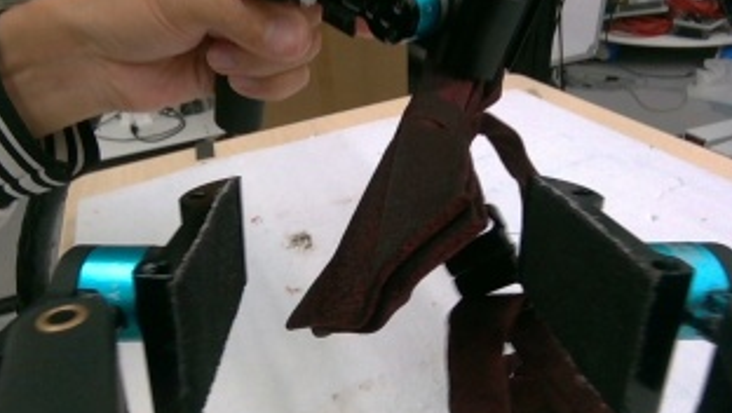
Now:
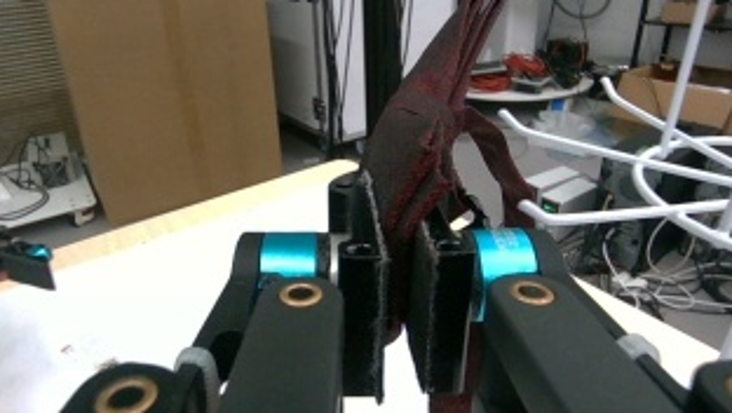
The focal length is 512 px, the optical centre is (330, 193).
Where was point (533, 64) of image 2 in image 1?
[704, 4]
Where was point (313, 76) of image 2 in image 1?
hidden
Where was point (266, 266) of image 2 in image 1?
moved
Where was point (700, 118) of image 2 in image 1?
out of view
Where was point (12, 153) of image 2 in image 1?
hidden
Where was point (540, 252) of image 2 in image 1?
on the gripper
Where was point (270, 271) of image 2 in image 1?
moved
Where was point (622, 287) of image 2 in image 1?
out of view
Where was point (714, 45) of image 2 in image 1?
out of view
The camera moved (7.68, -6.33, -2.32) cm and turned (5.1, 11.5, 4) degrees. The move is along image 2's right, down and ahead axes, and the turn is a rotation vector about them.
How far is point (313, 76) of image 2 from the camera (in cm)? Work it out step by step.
Match in image 1: hidden, so can't triangulate
Depth by eye ~ 238.7 cm
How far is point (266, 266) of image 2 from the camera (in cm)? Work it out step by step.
Match in image 1: it moved, so can't triangulate
Depth by eye ~ 9.0 cm
